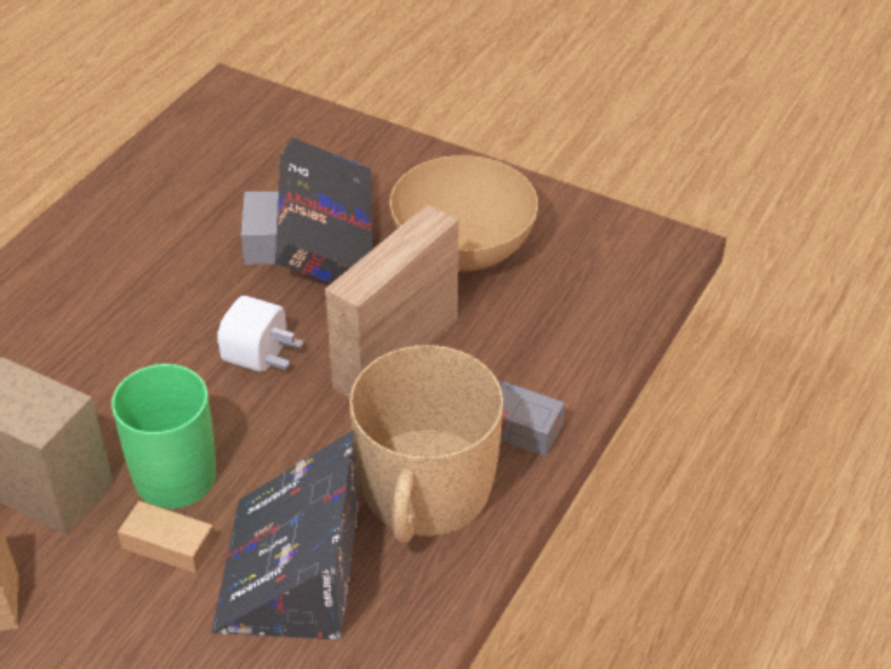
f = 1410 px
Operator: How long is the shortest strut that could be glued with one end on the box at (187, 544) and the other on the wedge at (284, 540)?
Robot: 9mm
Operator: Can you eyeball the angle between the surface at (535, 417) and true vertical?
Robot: 89 degrees
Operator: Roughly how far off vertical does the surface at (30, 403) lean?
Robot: 90 degrees
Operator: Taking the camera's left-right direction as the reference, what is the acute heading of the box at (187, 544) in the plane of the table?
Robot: 21 degrees
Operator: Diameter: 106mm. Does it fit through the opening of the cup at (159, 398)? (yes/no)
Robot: No
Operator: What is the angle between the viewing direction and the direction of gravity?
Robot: 45 degrees
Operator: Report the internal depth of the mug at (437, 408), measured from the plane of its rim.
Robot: 79mm
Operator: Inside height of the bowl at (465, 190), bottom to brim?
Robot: 46mm
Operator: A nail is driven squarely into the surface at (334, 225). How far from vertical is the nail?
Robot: 29 degrees
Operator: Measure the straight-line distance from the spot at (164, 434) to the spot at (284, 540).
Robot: 102mm
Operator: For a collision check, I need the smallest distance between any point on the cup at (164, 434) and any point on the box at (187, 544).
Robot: 10mm
